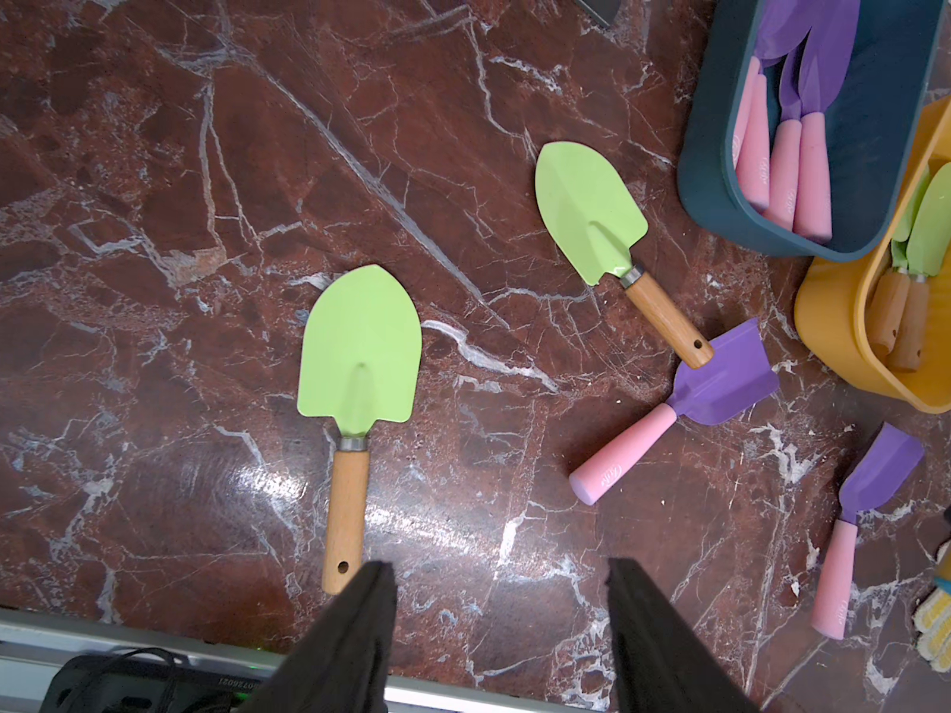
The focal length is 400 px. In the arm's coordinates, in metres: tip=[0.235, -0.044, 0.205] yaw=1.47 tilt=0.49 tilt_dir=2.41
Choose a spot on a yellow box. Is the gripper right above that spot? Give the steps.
Yellow box: pixel (827, 346)
Going straight down, the gripper lands at: (415, 409)
Offset right in the image ~ 0.347 m
Offset up in the image ~ 0.038 m
Image right, in the arm's axes = (cos(yaw), sin(yaw)) = (cos(1.47), sin(1.47)) = (0.101, 0.995)
Image up, in the arm's axes = (-sin(yaw), cos(yaw)) = (-0.995, 0.101)
Move = offset right * image right + offset up * image up = 0.347 * (0.101, 0.995) + 0.038 * (-0.995, 0.101) = (-0.003, 0.349) m
Goal = tip + move = (0.235, -0.044) + (-0.003, 0.349) = (0.232, 0.305) m
Distance to move = sqrt((-0.003)**2 + 0.349**2) = 0.349 m
Lined up (within 0.02 m)? 0.349 >= 0.02, so no
